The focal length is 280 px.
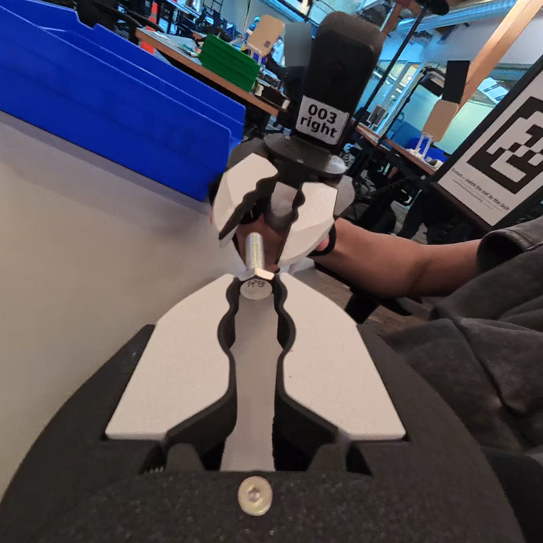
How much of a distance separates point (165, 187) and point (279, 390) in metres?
0.379

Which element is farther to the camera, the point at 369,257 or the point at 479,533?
the point at 369,257

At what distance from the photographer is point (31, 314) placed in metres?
0.175

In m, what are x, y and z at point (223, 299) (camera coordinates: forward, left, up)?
(0.105, 0.018, -0.012)

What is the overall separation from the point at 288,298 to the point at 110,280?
18.1 centimetres

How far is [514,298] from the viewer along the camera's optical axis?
32.9cm

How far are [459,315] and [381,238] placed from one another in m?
0.166

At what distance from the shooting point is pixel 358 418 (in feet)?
0.208

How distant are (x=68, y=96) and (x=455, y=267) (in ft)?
1.804

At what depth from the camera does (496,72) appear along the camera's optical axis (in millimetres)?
4672

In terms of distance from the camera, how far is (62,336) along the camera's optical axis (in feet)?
0.568

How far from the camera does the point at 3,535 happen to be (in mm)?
41

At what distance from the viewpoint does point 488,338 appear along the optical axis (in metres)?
0.256

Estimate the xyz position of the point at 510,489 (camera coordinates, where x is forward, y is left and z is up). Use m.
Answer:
(0.178, -0.155, -0.143)

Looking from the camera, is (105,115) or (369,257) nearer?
(105,115)

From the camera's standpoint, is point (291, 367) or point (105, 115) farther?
point (105, 115)

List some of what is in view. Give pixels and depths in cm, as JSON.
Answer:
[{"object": "framed marker sign", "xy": [525, 142], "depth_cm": 64.9}, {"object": "silver bolt", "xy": [255, 255], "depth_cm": 14.3}]

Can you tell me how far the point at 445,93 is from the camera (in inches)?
87.48
